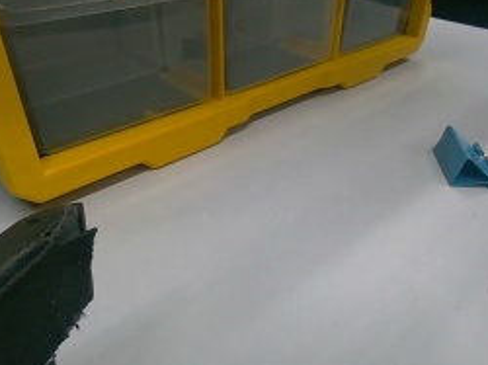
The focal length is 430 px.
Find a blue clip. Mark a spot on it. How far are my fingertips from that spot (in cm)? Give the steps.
Where the fingertips would meet: pixel (293, 219), depth ~ 11.4 cm
Blue clip: pixel (465, 166), depth ~ 25.4 cm
Ahead = object depth - fingertip depth = 25.4 - 11.4 = 14.0 cm
Right of the fingertips ~ 11.5 cm
Down from the fingertips ~ -2.2 cm
Total distance = sqrt(ahead**2 + right**2 + down**2) = sqrt(14.0**2 + 11.5**2 + (-2.2)**2) = 18.3 cm
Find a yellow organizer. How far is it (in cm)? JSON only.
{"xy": [106, 57], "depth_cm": 21.6}
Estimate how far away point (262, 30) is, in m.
0.28
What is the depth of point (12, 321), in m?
0.06
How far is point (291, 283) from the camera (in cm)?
18.9
